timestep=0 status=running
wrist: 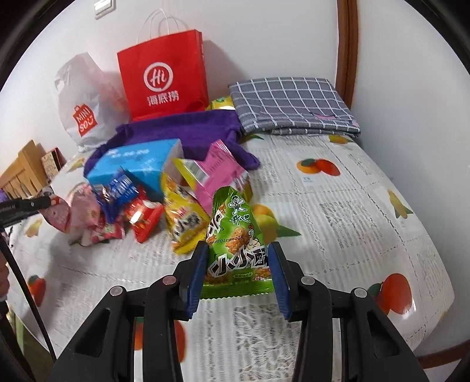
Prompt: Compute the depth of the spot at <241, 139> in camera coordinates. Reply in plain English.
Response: The spot at <241, 139> sits about 36.5 cm away.

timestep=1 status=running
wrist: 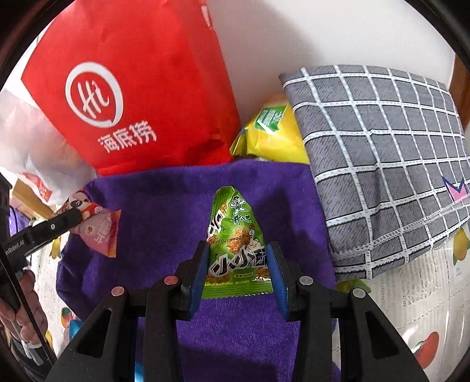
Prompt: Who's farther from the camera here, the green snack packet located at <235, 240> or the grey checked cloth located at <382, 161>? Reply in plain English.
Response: The grey checked cloth is more distant.

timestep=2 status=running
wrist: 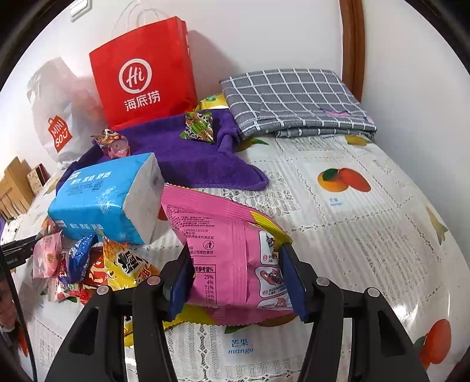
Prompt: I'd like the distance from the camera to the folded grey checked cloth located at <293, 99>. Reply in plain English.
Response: I'd say 34.8 cm.

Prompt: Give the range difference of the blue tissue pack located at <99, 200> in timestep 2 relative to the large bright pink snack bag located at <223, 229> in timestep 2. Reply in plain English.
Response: Around 2.7 cm deeper.

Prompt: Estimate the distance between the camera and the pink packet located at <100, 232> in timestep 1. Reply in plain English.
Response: Maybe 15.3 cm.

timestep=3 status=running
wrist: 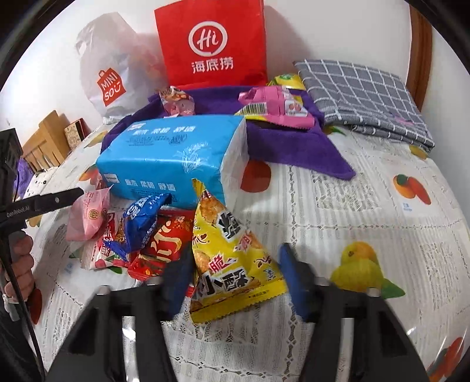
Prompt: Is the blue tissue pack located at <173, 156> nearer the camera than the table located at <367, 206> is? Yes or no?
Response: yes

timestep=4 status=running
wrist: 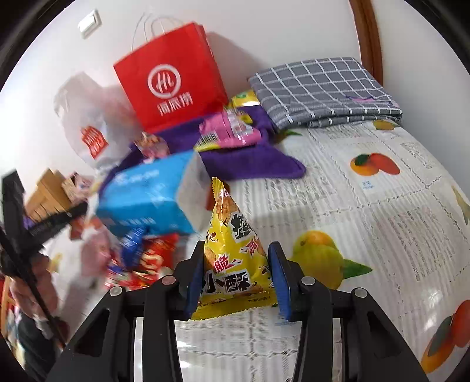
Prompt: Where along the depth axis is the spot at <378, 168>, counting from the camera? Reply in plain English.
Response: 18.5 cm or so.

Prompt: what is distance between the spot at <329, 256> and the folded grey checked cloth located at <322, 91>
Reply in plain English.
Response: Roughly 36.6 cm in a straight line.

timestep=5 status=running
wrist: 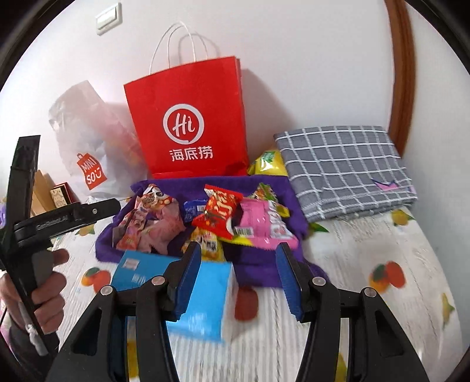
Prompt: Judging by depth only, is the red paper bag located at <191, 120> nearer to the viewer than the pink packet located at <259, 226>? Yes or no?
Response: no

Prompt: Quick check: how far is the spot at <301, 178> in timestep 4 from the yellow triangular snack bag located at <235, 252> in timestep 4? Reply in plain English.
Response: roughly 15.2 cm

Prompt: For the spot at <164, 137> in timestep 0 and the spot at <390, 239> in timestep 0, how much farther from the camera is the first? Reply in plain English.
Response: I'd say 22.7 cm.

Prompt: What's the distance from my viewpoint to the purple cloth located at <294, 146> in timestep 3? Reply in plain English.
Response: That's 18.5 cm.

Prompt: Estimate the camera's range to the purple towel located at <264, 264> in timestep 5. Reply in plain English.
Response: Close to 21.6 cm.

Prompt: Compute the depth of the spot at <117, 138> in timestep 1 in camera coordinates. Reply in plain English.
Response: Roughly 16.6 cm from the viewpoint.

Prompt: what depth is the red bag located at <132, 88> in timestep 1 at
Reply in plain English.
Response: That's 11.4 cm.

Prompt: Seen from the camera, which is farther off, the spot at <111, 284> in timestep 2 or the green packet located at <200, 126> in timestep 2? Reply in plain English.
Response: The farther one is the green packet located at <200, 126> in timestep 2.

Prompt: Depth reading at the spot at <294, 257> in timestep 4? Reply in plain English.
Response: Looks like 14.8 cm.

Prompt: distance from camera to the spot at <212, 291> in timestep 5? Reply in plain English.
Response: Depth: 16.4 cm.

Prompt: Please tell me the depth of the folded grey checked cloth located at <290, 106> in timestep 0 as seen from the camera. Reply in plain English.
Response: Estimated at 42.4 cm.

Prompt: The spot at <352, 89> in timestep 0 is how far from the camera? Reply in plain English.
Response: It's about 44.9 cm away.

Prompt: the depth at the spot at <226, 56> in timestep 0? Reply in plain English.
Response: I'd estimate 42.7 cm.

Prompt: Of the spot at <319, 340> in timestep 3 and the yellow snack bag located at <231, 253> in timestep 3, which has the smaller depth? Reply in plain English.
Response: The spot at <319, 340> in timestep 3 sits closer.

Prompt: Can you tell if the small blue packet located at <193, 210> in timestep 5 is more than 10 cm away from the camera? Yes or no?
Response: yes

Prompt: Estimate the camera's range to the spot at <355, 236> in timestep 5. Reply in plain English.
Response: About 26.0 cm from the camera.

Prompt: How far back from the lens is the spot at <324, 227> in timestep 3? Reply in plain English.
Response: Roughly 14.4 cm.

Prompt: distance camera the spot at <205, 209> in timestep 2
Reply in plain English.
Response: Looks like 11.3 cm.

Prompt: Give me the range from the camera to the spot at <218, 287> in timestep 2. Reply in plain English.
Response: Estimated at 8.7 cm.

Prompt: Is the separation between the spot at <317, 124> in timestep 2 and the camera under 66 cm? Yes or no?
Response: yes

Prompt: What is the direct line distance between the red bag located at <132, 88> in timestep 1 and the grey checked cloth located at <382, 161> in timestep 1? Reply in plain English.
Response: About 24.1 cm, straight-line.

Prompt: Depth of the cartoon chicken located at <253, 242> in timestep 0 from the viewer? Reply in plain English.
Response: Around 11.6 cm.

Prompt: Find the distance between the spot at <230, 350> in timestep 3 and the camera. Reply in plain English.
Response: Looks like 8.6 cm.

